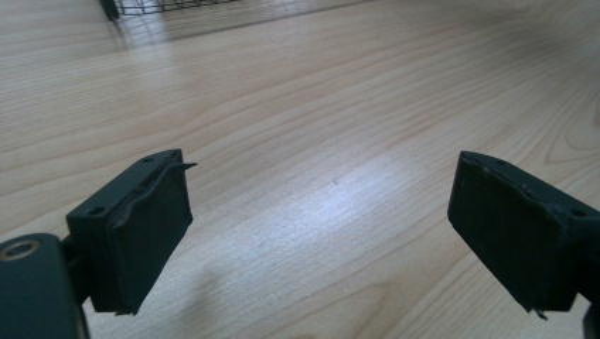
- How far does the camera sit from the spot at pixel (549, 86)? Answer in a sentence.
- From the lens, the spot at pixel (549, 86) is about 23.9 cm away.
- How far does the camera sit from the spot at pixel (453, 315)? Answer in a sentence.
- The distance from the camera to the spot at pixel (453, 315) is 13.0 cm.
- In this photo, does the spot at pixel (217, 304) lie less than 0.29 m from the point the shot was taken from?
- Yes.
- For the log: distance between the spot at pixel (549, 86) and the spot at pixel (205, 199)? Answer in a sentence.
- The distance separating the spot at pixel (549, 86) and the spot at pixel (205, 199) is roughly 27.1 cm.
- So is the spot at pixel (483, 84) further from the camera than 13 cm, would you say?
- Yes.
